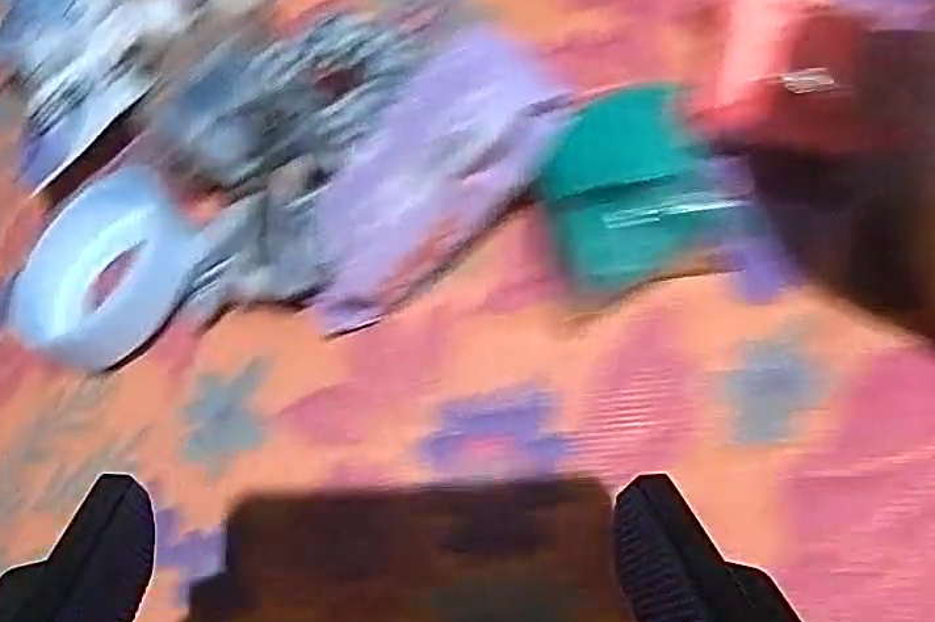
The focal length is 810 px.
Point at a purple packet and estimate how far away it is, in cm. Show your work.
Pixel: (458, 145)
Edge pixels: (318, 316), (532, 55)
Span in pixels = sqrt((532 - 318)^2 + (316 - 55)^2) = 338 px
Actual span: about 8.9 cm
Depth = focal length * actual span / span in pixels = 810 * 8.9 / 338 = 21.3 cm
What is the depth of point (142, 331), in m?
0.24
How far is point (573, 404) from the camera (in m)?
0.19
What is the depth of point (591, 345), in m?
0.19
